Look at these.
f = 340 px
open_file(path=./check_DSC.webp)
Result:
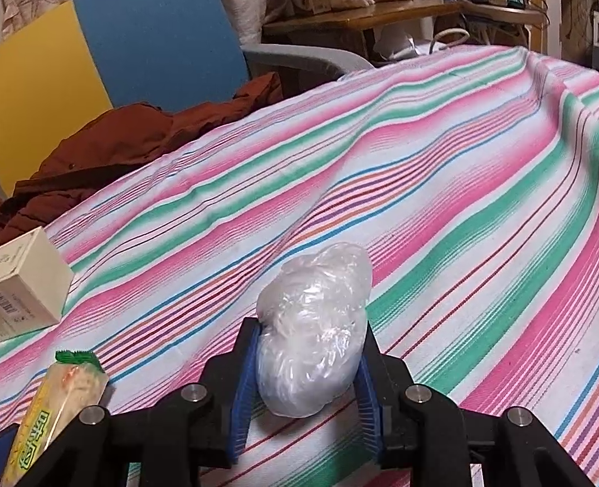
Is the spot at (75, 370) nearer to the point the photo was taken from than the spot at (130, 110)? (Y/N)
Y

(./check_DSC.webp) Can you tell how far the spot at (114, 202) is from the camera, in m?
0.290 metres or so.

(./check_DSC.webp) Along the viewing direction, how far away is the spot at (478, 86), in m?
0.306 metres.

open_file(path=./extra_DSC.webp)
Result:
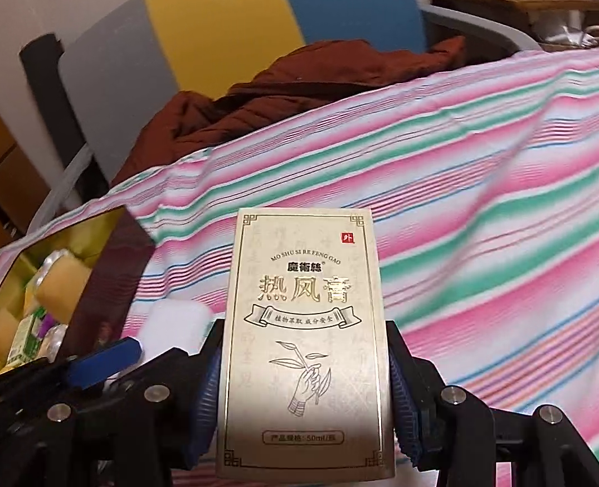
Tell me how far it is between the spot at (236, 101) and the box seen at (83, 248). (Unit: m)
Best guess: 0.371 metres.

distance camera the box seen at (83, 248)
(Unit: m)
0.362 metres, roughly.

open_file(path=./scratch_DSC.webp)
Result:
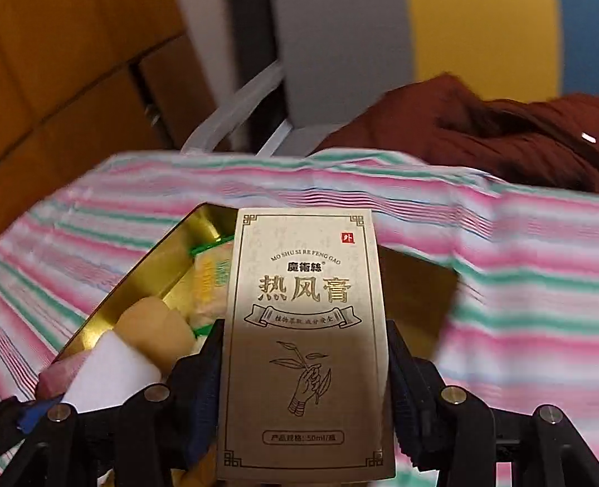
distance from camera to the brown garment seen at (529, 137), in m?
It's roughly 0.383 metres from the lens.

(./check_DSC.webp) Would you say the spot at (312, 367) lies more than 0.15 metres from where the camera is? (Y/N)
N

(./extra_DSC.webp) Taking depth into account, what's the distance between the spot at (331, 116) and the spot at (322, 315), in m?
About 0.363 metres, straight-line.

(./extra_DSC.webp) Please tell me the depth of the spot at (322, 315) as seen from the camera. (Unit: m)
Depth: 0.103 metres.

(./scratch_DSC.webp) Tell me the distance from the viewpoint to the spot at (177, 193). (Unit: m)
0.476 metres, roughly.

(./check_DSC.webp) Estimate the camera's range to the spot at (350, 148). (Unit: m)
0.249 metres.

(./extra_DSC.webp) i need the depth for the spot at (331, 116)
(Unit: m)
It's roughly 0.414 metres from the lens.

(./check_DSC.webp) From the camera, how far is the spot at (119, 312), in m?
About 0.182 metres.

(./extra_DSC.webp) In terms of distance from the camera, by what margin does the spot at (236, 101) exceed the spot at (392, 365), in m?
0.483 metres behind.

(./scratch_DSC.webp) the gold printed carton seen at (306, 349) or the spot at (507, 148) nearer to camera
It looks like the gold printed carton seen at (306, 349) is nearer.

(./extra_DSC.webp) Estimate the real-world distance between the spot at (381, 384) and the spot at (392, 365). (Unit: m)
Roughly 0.007 metres.

